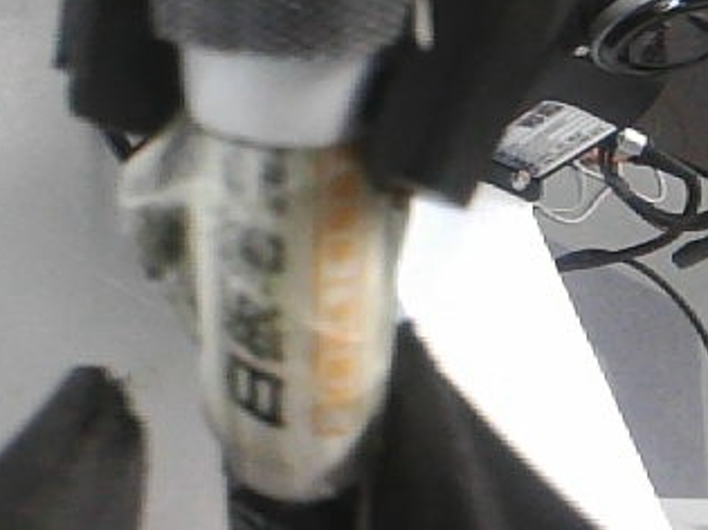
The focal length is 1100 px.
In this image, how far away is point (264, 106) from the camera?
0.083 m

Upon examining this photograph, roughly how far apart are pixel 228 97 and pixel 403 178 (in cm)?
1.5

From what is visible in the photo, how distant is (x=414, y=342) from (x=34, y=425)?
3.9cm

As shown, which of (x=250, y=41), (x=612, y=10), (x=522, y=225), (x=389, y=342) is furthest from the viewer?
(x=522, y=225)

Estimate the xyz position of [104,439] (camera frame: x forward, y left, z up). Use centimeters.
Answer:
(10.6, 2.4, -1.7)

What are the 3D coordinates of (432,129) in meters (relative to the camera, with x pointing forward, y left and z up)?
(0.086, -0.006, 0.011)

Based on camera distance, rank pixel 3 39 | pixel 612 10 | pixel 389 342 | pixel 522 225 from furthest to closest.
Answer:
pixel 3 39, pixel 522 225, pixel 612 10, pixel 389 342

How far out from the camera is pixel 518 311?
52.2 cm

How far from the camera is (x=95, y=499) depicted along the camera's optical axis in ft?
0.331

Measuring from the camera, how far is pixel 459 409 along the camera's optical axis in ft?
0.345

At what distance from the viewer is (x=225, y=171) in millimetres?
87

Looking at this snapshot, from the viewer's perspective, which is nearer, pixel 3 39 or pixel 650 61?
pixel 650 61

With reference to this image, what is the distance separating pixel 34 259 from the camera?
3.904 ft

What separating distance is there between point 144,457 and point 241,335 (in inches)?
1.09

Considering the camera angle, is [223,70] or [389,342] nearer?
[223,70]

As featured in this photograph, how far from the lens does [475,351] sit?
514 mm

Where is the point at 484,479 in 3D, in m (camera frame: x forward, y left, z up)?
(0.093, -0.011, -0.018)

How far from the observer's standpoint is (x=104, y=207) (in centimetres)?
126.9

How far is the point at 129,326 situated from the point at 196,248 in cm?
116.4

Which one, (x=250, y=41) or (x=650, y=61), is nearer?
(x=250, y=41)

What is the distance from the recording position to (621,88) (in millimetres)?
464

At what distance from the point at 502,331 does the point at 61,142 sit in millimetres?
871

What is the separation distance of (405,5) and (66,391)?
0.058 m
